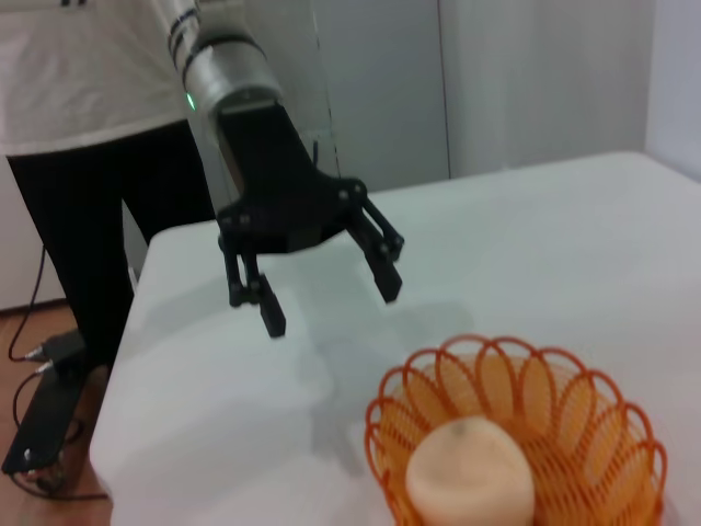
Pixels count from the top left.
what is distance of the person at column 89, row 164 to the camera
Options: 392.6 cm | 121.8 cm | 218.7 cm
121.8 cm
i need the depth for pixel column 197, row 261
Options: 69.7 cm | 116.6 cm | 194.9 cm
69.7 cm
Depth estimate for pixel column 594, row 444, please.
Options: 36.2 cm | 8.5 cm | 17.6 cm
36.2 cm
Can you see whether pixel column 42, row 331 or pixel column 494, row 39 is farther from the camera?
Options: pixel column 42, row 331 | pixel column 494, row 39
pixel column 42, row 331
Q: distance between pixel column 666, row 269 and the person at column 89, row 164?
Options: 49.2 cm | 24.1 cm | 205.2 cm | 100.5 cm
100.5 cm
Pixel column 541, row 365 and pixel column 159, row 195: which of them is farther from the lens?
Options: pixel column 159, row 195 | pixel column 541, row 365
pixel column 159, row 195
